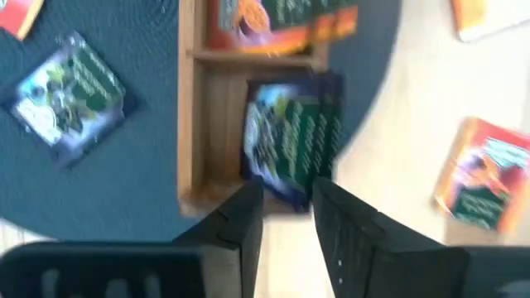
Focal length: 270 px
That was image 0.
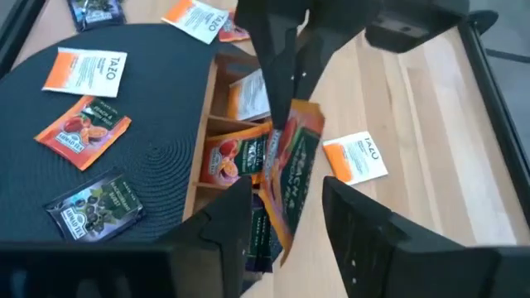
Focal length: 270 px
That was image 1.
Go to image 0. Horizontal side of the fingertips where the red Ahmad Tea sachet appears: right
